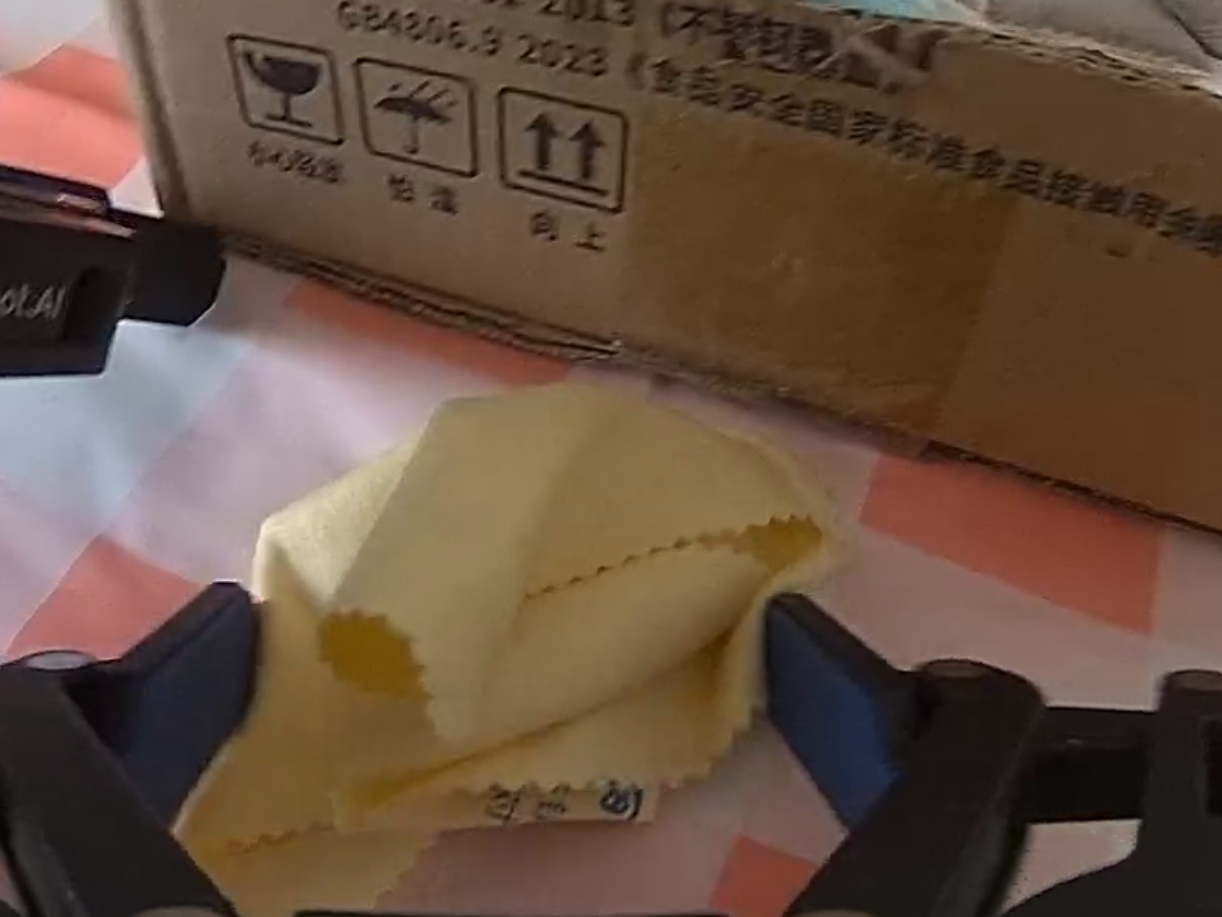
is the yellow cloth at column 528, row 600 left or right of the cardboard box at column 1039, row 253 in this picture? left
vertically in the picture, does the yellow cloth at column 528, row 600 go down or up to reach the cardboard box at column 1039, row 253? up
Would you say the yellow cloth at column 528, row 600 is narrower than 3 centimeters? no
